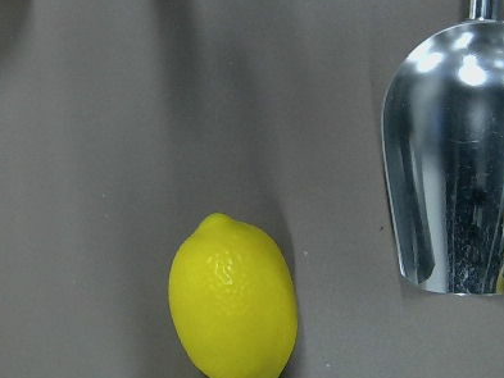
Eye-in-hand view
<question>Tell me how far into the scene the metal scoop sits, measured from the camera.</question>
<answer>12.0 inches</answer>
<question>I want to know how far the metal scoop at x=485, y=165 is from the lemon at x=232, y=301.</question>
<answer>5.8 inches</answer>
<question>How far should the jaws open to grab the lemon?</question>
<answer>2.8 inches</answer>
